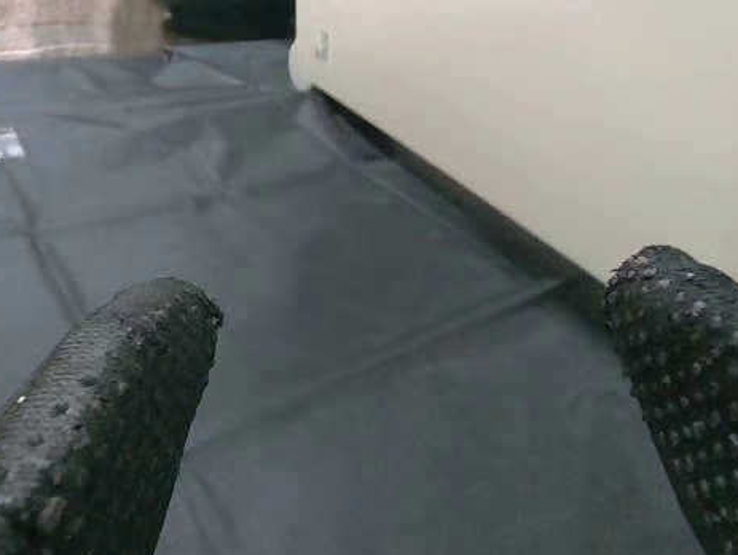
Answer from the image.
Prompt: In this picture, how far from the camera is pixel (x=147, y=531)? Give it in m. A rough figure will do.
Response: 0.07 meters

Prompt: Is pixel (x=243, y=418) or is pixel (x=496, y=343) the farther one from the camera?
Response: pixel (x=496, y=343)

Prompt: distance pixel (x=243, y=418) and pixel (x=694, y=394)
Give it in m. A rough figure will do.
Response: 0.22 meters

